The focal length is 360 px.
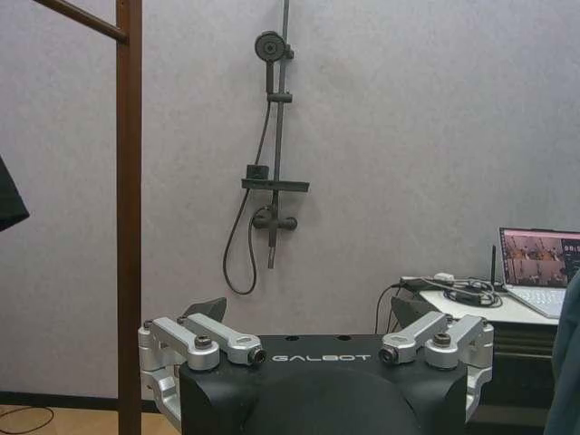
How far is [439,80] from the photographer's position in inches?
59.65

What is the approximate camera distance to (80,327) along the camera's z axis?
1658 mm

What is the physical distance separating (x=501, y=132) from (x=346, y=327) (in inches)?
43.08

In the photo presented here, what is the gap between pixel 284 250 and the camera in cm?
160.2

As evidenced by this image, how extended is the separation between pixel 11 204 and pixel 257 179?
3.717 feet

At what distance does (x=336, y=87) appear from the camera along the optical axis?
152.7 cm

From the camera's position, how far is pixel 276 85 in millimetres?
1512

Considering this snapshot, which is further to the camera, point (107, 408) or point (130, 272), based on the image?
point (107, 408)

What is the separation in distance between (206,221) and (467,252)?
117.3cm

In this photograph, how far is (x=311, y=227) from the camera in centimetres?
158.9

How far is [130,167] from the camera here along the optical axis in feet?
2.53

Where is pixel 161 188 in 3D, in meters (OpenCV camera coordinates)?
(-0.579, -0.154, 1.585)

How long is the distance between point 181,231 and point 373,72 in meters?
1.09

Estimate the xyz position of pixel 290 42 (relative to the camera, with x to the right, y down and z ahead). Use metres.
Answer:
(-0.006, -0.770, 1.514)

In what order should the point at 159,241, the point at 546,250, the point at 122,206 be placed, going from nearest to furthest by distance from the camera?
1. the point at 122,206
2. the point at 546,250
3. the point at 159,241

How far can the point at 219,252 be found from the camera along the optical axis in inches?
63.29

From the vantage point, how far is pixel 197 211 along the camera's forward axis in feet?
5.22

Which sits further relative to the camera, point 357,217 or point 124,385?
point 357,217

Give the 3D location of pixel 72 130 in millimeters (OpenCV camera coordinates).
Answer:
(-971, -407, 1569)

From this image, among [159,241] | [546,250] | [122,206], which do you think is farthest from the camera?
[159,241]

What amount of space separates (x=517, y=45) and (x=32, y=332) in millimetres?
2522

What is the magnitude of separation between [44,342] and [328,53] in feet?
6.08

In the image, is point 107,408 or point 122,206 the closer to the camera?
point 122,206
